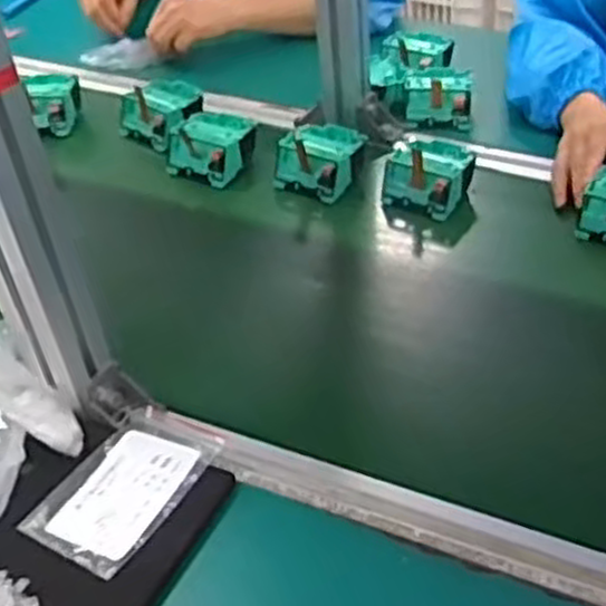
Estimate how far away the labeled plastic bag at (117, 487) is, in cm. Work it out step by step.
Endpoints: (184, 428), (58, 554)
Actual size ≈ 11.8 cm
Apparent size = sqrt((184 - 58)^2 + (554 - 428)^2) = 178 px
Focal length ≈ 840 px
Distance from the camera = focal length * actual size / apparent size = 840 * 11.8 / 178 = 55.7 cm
